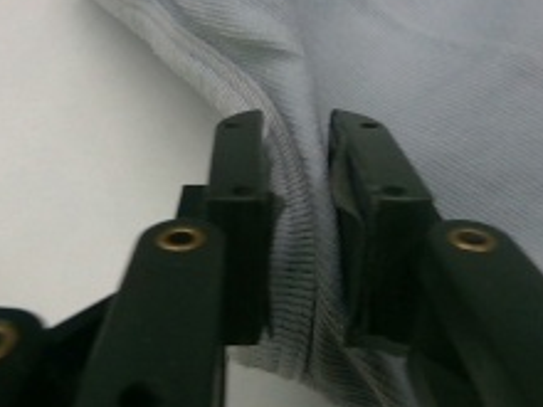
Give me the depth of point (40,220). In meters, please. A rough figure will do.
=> 0.17
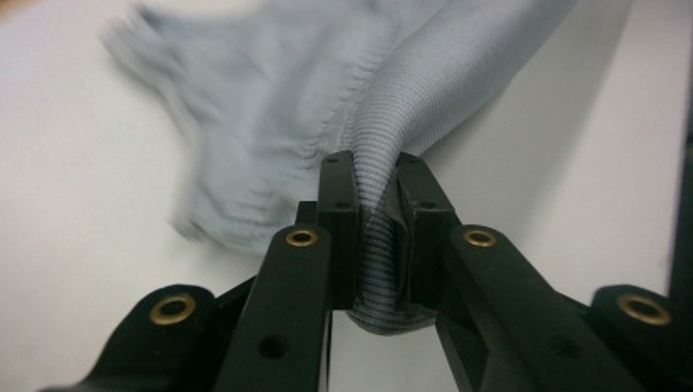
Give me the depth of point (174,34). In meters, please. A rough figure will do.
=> 0.25
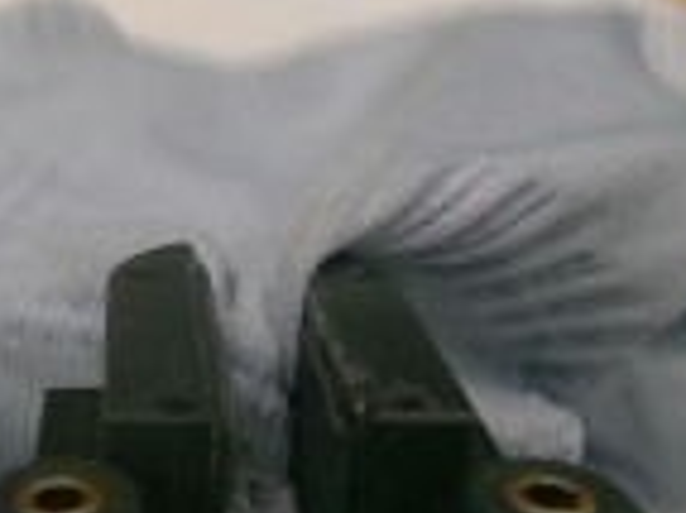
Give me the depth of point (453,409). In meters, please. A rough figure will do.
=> 0.08
